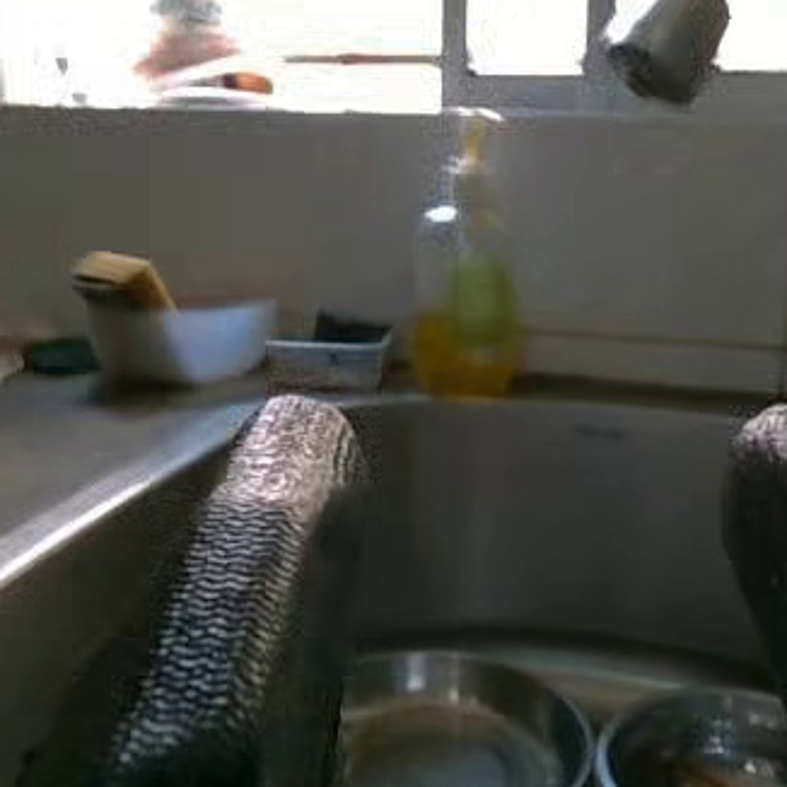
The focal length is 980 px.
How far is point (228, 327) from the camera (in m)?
0.660
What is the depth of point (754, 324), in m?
0.675
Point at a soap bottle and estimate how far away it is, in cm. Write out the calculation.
Location: (467, 341)
Edges: (465, 112), (465, 394)
Size in the image = 394 - 112 = 282 px
Physical size: about 18.7 cm
Distance from the camera = focal length * physical size / size in the image = 980 * 18.7 / 282 = 65.0 cm
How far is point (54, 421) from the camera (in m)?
0.588
